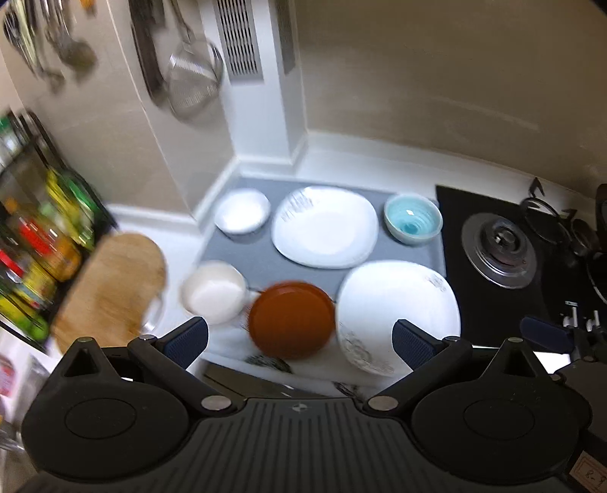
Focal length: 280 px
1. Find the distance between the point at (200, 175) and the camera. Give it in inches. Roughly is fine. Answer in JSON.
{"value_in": 22}
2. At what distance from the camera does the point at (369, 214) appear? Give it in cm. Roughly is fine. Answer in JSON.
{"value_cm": 57}
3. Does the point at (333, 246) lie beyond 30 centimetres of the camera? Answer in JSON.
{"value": true}
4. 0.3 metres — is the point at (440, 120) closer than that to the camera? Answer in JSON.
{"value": false}
